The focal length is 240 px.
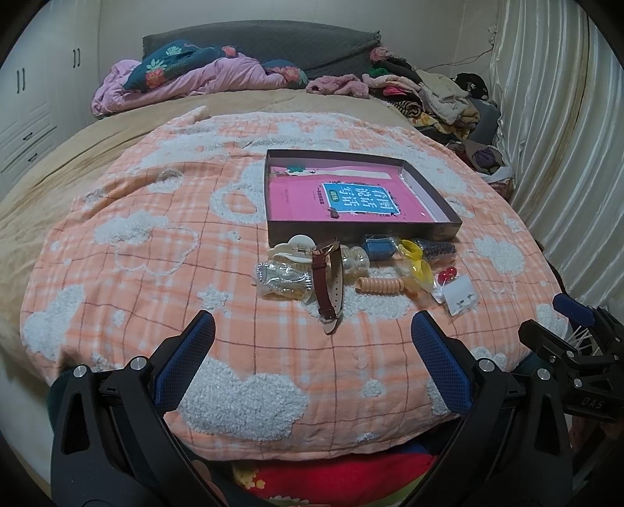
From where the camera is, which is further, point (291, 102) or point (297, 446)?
point (291, 102)

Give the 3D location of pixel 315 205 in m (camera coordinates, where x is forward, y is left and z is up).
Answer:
(0.368, -0.006, 0.067)

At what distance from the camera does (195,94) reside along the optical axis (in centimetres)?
114.9

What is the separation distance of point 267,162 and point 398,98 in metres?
1.55

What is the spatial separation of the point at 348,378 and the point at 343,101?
132.3 cm

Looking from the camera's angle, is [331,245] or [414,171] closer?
[331,245]

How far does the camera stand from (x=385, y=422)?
19.5 centimetres

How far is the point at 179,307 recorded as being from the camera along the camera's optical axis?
22.4 cm

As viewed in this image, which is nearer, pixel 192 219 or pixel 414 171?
pixel 192 219

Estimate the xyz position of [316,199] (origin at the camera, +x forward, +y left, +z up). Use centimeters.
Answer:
(37.9, -0.9, 7.8)

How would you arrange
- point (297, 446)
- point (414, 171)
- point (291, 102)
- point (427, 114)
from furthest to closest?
point (427, 114) > point (291, 102) > point (414, 171) > point (297, 446)

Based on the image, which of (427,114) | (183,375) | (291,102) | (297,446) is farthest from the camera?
(427,114)

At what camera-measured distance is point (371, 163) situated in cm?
48.1

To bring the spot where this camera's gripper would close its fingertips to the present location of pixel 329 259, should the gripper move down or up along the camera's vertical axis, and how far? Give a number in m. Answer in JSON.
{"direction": "up", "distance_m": 0.024}

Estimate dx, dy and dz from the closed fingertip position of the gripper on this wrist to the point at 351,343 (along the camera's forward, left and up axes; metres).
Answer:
(0.095, -0.040, -0.060)

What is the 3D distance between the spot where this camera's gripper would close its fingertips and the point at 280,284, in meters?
0.12

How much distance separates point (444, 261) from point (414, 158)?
0.42m

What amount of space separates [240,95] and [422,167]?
1.05 metres

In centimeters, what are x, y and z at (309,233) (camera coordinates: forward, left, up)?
(29.4, 0.3, 1.9)

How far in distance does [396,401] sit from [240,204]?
0.34 meters

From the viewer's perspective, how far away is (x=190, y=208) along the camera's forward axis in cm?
33.7

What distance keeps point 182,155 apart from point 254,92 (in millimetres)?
998

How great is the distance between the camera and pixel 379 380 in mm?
205

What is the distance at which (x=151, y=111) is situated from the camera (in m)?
0.88

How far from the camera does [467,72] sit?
1.40 meters

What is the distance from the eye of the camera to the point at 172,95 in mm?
1078

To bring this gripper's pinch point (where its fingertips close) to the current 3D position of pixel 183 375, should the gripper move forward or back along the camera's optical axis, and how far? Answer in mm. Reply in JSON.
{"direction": "back", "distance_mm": 57}
